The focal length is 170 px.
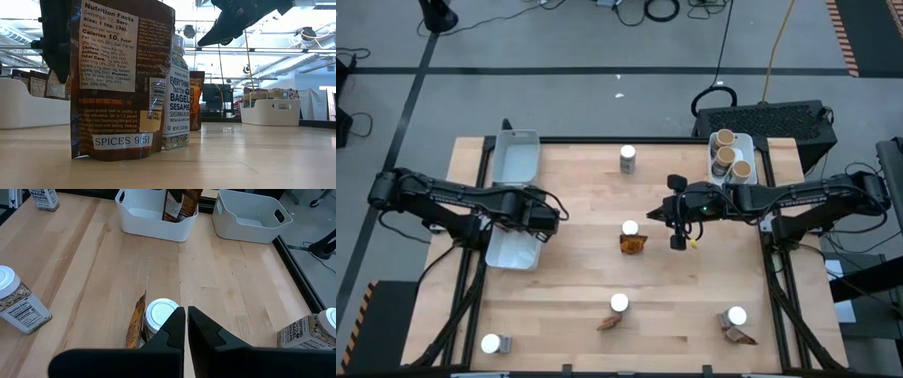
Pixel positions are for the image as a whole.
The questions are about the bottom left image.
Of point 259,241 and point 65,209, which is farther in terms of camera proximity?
point 259,241

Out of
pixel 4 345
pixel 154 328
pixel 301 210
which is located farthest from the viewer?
pixel 301 210

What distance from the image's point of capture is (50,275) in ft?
1.093

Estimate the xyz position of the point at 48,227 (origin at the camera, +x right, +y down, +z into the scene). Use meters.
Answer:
(-0.295, -0.141, 0.412)

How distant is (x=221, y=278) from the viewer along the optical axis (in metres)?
0.398

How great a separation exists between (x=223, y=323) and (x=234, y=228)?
271 mm

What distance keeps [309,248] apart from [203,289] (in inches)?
98.02

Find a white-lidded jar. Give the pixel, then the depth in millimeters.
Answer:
[159,315], 200 millimeters

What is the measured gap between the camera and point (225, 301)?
0.360 meters

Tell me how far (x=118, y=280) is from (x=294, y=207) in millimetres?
3570

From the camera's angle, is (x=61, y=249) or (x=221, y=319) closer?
(x=221, y=319)

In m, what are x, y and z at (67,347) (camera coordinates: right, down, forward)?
(-0.157, 0.097, 0.261)

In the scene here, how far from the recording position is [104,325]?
0.951 feet

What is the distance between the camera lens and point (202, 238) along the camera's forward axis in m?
0.478

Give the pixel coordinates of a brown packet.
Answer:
[137,322]

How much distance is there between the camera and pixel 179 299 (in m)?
0.345

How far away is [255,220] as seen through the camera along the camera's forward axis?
0.577m

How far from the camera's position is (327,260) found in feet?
6.742

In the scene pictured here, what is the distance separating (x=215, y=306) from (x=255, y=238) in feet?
0.907
